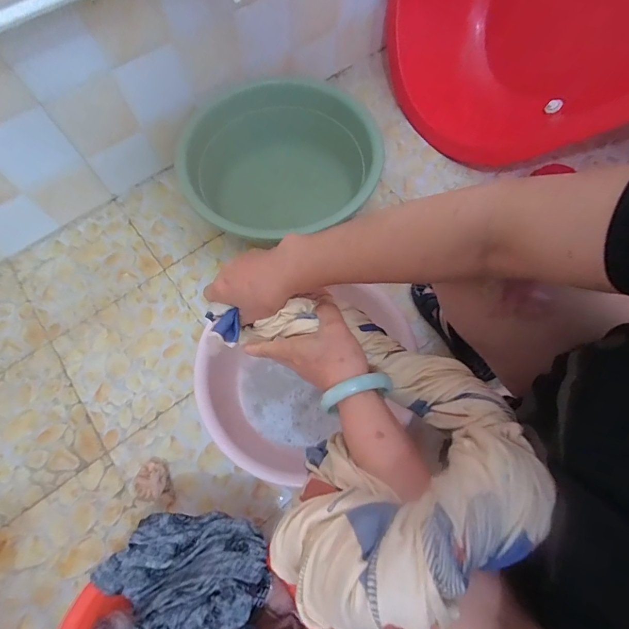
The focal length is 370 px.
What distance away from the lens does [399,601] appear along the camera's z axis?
202 millimetres

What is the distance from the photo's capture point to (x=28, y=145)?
733 millimetres

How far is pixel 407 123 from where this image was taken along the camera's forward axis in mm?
1003

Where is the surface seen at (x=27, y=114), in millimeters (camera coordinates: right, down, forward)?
(-535, -373, 689)

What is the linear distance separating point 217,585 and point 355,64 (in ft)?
3.984

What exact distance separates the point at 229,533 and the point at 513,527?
0.435 meters

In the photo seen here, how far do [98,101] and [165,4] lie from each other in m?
0.227

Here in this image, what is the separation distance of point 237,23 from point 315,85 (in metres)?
0.207

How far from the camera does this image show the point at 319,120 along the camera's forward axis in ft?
2.950

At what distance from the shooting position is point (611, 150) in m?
0.932

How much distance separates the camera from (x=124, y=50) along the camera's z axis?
0.706m

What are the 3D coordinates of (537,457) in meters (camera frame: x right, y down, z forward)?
(0.166, 0.107, 0.276)

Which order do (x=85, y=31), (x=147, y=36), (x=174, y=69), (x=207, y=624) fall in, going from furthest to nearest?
(x=174, y=69), (x=147, y=36), (x=85, y=31), (x=207, y=624)

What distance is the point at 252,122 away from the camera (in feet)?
2.999

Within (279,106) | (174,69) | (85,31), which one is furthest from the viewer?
(279,106)

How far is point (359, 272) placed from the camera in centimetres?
36.3

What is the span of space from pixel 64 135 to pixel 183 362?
1.710ft

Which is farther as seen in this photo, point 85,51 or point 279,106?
point 279,106

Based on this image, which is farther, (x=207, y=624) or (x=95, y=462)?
(x=95, y=462)

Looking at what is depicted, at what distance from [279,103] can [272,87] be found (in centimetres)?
3.6

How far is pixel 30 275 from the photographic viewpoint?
86.7 centimetres

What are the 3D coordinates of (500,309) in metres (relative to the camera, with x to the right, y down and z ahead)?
(0.188, -0.005, 0.374)

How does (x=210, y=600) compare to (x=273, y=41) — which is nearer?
(x=210, y=600)
